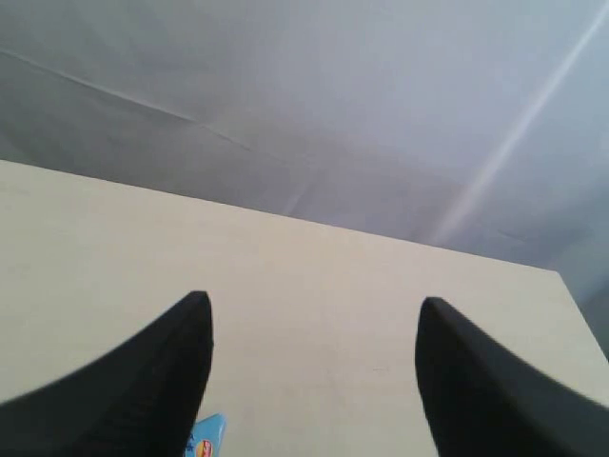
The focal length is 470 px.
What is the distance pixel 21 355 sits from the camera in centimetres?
34.8

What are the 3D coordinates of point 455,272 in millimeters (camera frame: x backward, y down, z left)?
(-616, 81, -198)

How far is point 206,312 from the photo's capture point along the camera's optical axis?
113mm

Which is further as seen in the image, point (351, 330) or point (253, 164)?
point (253, 164)

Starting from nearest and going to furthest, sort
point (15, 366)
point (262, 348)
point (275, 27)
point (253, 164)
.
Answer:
1. point (15, 366)
2. point (262, 348)
3. point (275, 27)
4. point (253, 164)

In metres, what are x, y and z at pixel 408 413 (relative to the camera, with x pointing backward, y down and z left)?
(-0.441, 0.189, -0.097)

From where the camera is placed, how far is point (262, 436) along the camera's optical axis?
0.378 meters

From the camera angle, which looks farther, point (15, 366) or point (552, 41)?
point (552, 41)

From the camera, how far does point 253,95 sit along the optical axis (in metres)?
0.720

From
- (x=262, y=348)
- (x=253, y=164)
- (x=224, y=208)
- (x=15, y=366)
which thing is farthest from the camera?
(x=253, y=164)

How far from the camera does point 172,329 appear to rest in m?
0.094

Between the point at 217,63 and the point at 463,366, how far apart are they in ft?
2.152

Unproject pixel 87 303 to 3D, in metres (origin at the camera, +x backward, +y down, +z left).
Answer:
(-0.399, 0.078, 0.183)

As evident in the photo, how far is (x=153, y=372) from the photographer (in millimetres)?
80

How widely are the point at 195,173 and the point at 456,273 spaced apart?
459 mm

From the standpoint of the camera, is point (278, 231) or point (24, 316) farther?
point (278, 231)

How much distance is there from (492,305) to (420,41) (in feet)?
1.242

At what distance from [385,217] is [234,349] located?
56.2 centimetres

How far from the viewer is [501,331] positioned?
22.24 inches

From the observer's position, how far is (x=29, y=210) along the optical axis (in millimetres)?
432

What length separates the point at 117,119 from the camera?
730 millimetres

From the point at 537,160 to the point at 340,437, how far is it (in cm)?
66.0

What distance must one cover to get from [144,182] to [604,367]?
0.732 m
